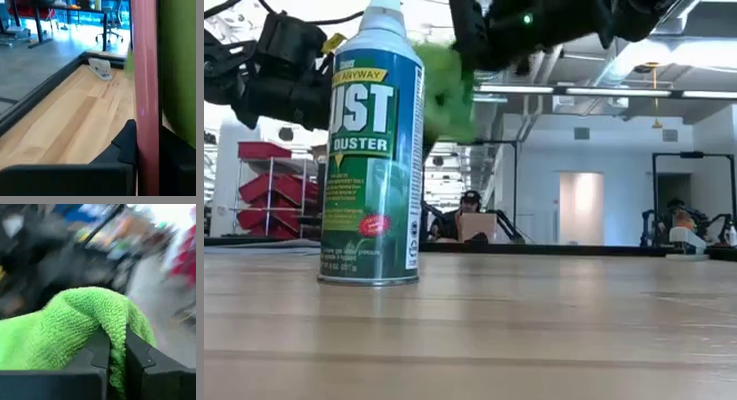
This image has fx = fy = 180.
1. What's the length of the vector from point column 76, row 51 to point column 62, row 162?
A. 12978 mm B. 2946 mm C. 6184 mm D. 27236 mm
B
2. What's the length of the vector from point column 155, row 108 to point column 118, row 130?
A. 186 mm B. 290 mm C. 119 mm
B
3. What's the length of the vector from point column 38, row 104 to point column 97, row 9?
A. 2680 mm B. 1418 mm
A
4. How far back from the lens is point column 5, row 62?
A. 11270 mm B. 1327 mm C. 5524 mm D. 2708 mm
D
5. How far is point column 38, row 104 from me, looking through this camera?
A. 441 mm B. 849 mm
A
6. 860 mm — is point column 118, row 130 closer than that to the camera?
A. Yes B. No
A
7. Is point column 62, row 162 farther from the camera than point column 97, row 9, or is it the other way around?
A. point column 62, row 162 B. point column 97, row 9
B
